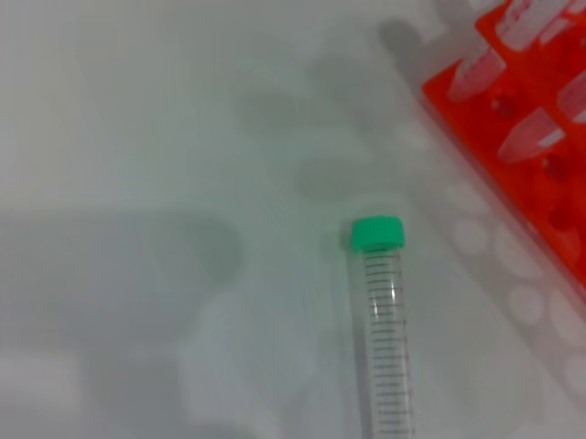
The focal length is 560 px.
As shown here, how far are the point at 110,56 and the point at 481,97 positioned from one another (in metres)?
0.163

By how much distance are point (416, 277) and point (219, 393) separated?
9.3 centimetres

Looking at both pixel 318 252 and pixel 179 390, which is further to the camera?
pixel 318 252

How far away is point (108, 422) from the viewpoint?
7.48 inches

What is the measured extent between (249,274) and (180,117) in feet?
0.233

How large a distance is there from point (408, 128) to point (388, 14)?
0.060 meters

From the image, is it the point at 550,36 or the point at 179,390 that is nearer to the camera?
the point at 179,390

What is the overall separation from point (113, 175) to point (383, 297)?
11.6 cm

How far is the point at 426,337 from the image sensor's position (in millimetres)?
226

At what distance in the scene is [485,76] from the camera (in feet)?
0.766

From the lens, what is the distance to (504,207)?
0.828 feet

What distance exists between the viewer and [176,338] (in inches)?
7.99

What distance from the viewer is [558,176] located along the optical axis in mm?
254

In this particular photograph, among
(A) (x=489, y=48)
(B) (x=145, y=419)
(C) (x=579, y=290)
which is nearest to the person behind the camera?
(B) (x=145, y=419)

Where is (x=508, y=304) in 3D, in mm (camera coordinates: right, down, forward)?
(94, 35, 239)

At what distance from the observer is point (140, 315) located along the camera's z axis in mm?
202

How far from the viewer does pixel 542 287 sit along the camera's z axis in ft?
0.803

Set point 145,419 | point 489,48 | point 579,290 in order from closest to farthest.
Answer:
point 145,419
point 489,48
point 579,290

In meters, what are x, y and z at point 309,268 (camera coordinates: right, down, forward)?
(0.009, 0.019, 0.223)

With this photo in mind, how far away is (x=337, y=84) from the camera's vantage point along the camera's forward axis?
9.89 inches

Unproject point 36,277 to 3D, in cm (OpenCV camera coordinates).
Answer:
(-8.8, 2.0, 19.8)

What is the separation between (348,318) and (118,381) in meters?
0.088

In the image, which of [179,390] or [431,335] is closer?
[179,390]
